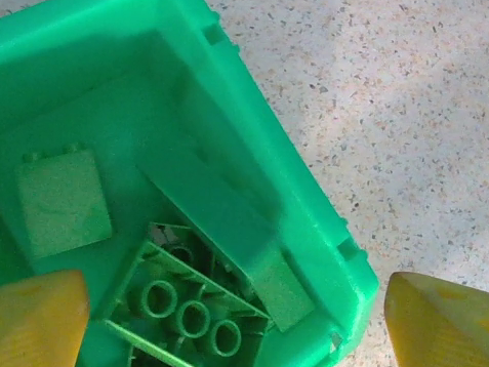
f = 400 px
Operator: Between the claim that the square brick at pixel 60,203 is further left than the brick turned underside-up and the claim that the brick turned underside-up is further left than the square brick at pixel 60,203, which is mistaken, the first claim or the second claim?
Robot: The second claim.
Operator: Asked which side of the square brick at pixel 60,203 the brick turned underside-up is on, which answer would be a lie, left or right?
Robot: Left.
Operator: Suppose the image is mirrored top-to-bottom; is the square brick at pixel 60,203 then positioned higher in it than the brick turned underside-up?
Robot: No.
